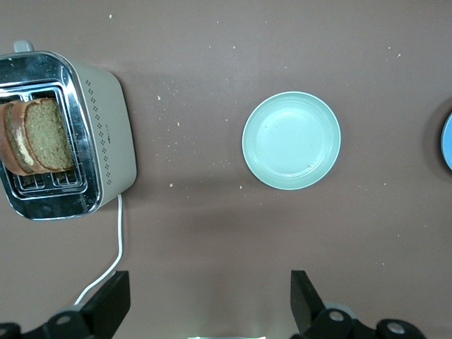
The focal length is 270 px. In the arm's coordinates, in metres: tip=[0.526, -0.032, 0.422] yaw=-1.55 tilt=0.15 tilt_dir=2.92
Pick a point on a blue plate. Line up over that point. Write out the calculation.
Blue plate: at (291, 140)
Where the gripper would land: (230, 154)
Error right in the picture ≈ 0.126 m
Error up in the picture ≈ 0.027 m
Picture right, in the arm's axes = (cos(yaw), sin(yaw)) = (cos(-1.55), sin(-1.55)) = (0.021, -1.000)
Picture up, in the arm's axes = (-sin(yaw), cos(yaw)) = (1.000, 0.021)
Move = error right * picture right + error up * picture up = 0.126 * (0.021, -1.000) + 0.027 * (1.000, 0.021) = (0.030, -0.125) m
Target = tip + move = (0.526, -0.032) + (0.030, -0.125) = (0.556, -0.157) m
Length of the move = sqrt(0.030^2 + (-0.125)^2) = 0.129 m
Lined up before the move (within 0.02 m)? 0.129 >= 0.02, so no
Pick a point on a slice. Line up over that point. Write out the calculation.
Slice: at (37, 120)
Where the gripper would land: (230, 154)
Error right in the picture ≈ -0.257 m
Error up in the picture ≈ 0.085 m
Picture right, in the arm's axes = (cos(yaw), sin(yaw)) = (cos(-1.55), sin(-1.55)) = (0.021, -1.000)
Picture up, in the arm's axes = (-sin(yaw), cos(yaw)) = (1.000, 0.021)
Move = error right * picture right + error up * picture up = -0.257 * (0.021, -1.000) + 0.085 * (1.000, 0.021) = (0.080, 0.259) m
Target = tip + move = (0.526, -0.032) + (0.080, 0.259) = (0.606, 0.227) m
Length of the move = sqrt(0.080^2 + 0.259^2) = 0.271 m
Lined up before the move (within 0.02 m)? 0.271 >= 0.02, so no
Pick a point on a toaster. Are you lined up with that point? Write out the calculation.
Toaster: at (87, 92)
Where the gripper would land: (230, 154)
Error right in the picture ≈ -0.209 m
Error up in the picture ≈ 0.124 m
Picture right, in the arm's axes = (cos(yaw), sin(yaw)) = (cos(-1.55), sin(-1.55)) = (0.021, -1.000)
Picture up, in the arm's axes = (-sin(yaw), cos(yaw)) = (1.000, 0.021)
Move = error right * picture right + error up * picture up = -0.209 * (0.021, -1.000) + 0.124 * (1.000, 0.021) = (0.120, 0.212) m
Target = tip + move = (0.526, -0.032) + (0.120, 0.212) = (0.646, 0.180) m
Length of the move = sqrt(0.120^2 + 0.212^2) = 0.244 m
Lined up (within 0.02 m)? 0.244 >= 0.02, so no
